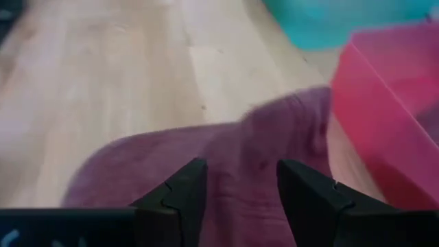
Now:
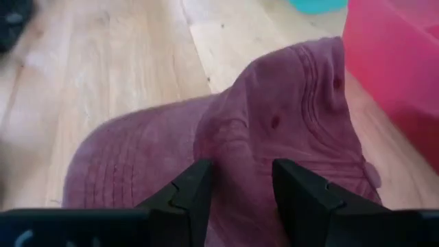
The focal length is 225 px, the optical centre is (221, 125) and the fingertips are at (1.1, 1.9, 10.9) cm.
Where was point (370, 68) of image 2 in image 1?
[353, 117]
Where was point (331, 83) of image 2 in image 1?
[317, 131]
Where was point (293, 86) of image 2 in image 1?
[283, 134]
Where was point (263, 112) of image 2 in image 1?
[253, 156]
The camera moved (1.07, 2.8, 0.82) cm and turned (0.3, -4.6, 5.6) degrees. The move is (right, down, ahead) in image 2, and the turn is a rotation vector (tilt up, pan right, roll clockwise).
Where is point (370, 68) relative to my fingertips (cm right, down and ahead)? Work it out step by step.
In image 1: (353, 117)
Lens distortion: small
Without the rotation = (353, 117) rotated by (-0.3, 4.6, -5.6) degrees = (377, 103)
Disparity in y = 103 - 68 = 35 px
Pixels from centre = 103 - 125 = -22 px
Depth = (focal length × move down - pixels from centre × move ahead) / disparity = (225 × 2.8 - (-22) × 0.82) / 35 = (630 - (-18.04)) / 35 = 648.04 / 35 = 18.5 cm
Right of the camera = (x - centre x) × depth / focal length = (370 - 221) × 18.5 / 225 = 12.3 cm
Down from the camera = (y - centre y) × depth / focal length = (68 - 125) × 18.5 / 225 = -4.7 cm
Offset = (right, down, depth) - fingertips = (12.3, -4.7, 18.5) - (1.1, 1.9, 10.9) = (11.2, -6.6, 7.6) cm
Would closing now pinch that exact spot? no
